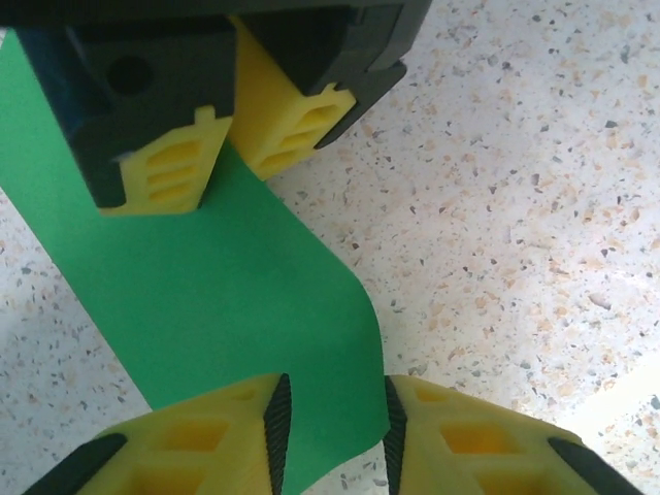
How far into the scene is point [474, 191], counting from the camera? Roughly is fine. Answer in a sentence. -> Judging by eye, point [474, 191] is 0.13 metres from the camera.
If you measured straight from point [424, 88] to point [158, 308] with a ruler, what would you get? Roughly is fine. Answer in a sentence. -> A string stretched from point [424, 88] to point [158, 308] would measure 0.12 metres.
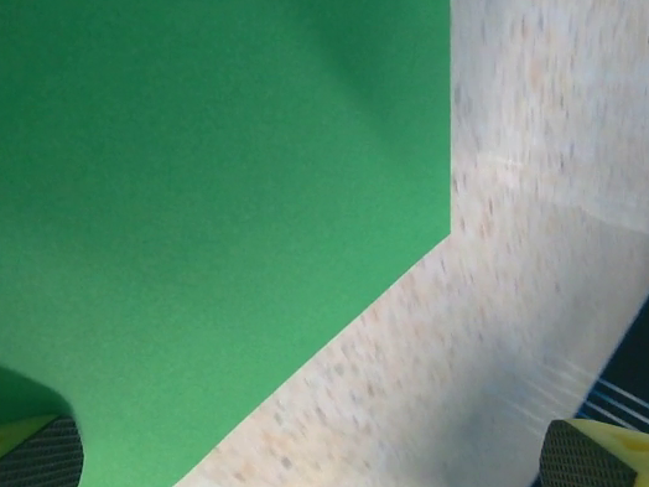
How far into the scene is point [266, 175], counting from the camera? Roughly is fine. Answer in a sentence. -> Judging by eye, point [266, 175] is 0.10 metres from the camera.
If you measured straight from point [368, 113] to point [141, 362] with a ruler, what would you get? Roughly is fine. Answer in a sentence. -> A string stretched from point [368, 113] to point [141, 362] would measure 0.07 metres.
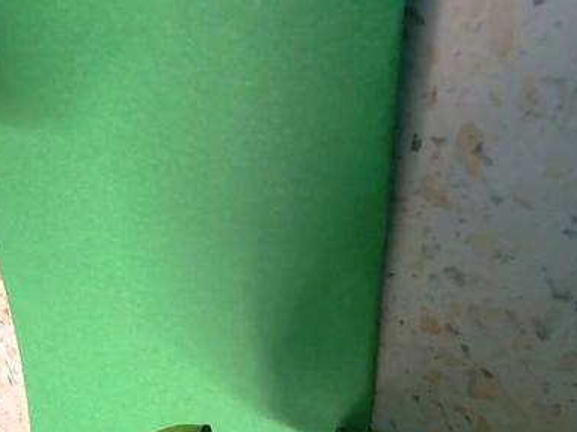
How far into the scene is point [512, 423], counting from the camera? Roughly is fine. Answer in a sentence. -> Judging by eye, point [512, 423] is 0.07 metres from the camera.
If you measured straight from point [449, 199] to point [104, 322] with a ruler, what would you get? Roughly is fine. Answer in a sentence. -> A string stretched from point [449, 199] to point [104, 322] would measure 0.08 metres.
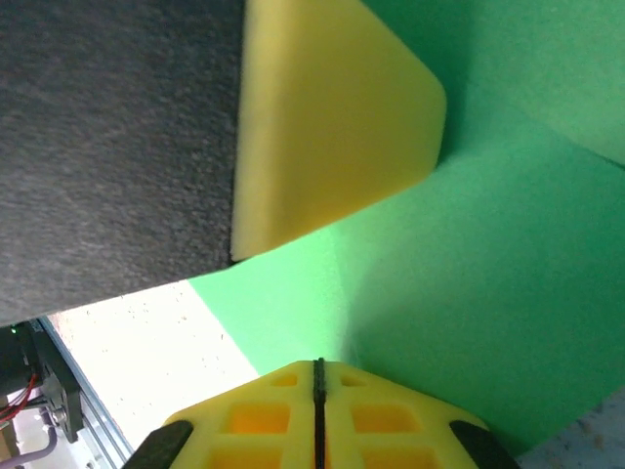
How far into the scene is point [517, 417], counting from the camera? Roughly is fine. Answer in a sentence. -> Judging by eye, point [517, 417] is 0.07 metres from the camera.
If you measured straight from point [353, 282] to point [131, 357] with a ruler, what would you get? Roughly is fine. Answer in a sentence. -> A string stretched from point [353, 282] to point [131, 357] would measure 0.17 metres.
